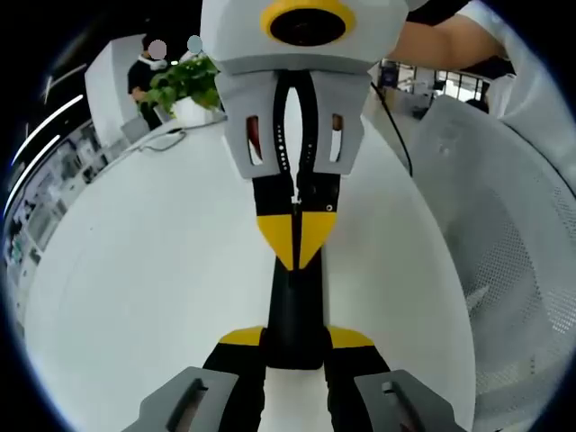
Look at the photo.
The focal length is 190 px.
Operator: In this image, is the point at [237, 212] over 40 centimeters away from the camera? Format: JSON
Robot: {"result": false}
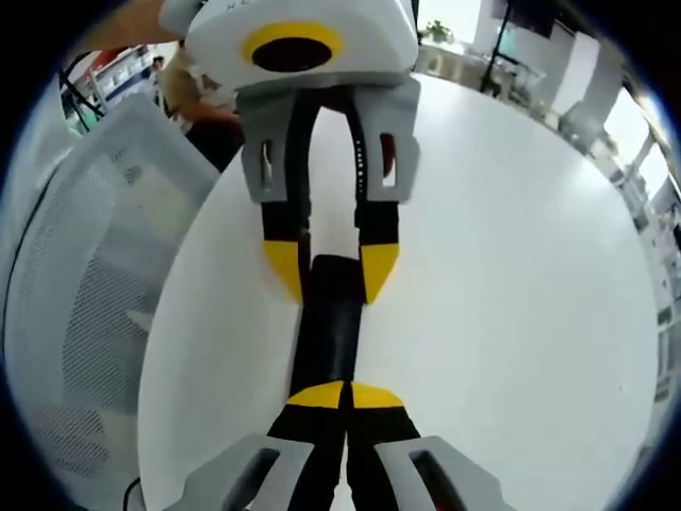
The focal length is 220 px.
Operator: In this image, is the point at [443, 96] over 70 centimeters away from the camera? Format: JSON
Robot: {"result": false}
